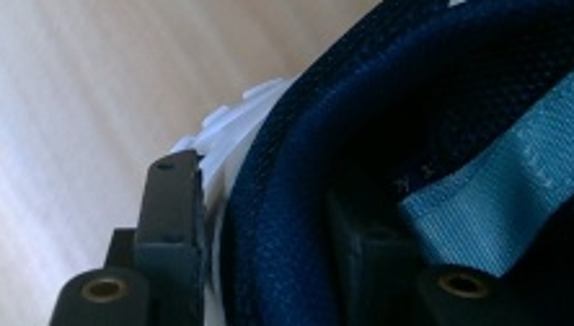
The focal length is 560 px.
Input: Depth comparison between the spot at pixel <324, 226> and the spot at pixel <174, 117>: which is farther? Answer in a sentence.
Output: I'd go with the spot at pixel <174, 117>.
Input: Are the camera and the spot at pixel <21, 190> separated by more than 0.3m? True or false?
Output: False.
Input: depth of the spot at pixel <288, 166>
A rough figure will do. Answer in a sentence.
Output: It's 0.09m away.
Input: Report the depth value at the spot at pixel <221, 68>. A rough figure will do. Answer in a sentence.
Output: The camera is 0.21m from the spot at pixel <221, 68>.
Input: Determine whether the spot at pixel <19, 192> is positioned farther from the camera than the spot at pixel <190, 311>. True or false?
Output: True.
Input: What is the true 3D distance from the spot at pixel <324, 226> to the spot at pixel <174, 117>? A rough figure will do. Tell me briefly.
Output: Best guess: 0.13m.
